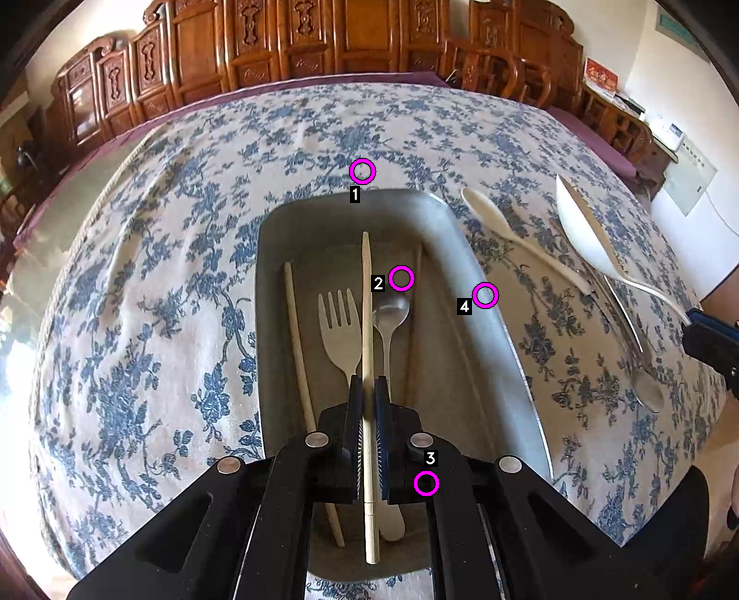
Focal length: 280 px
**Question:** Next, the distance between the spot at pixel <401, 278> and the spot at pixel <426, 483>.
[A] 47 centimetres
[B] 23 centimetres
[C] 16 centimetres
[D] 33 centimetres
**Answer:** C

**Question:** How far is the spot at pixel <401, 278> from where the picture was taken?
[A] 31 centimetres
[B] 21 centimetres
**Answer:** B

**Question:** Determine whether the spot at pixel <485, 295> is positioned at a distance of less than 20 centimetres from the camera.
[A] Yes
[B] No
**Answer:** A

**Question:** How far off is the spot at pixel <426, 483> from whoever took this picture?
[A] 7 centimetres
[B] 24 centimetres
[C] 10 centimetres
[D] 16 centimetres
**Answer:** A

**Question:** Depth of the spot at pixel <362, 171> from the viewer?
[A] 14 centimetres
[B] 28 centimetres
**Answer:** B

